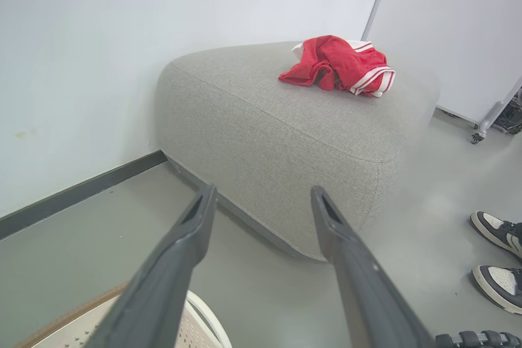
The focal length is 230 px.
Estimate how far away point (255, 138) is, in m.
0.397
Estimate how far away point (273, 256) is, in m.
0.550
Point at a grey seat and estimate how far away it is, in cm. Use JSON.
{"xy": [289, 125], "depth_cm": 37.7}
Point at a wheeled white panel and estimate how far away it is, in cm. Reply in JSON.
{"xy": [482, 130], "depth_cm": 133.8}
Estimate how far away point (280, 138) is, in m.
0.378
